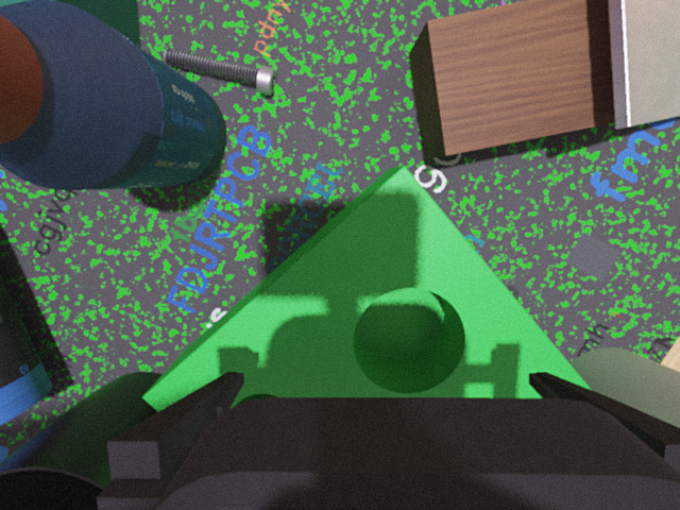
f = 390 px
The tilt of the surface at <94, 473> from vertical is 0 deg.
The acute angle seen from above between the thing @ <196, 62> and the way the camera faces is 75 deg.
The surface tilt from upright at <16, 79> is 0 deg.
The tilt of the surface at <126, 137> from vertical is 28 deg.
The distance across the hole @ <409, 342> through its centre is 48 millimetres.
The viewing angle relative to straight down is 11 deg.
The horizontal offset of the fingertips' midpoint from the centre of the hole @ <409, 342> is 15 millimetres.
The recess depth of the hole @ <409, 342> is 34 millimetres.
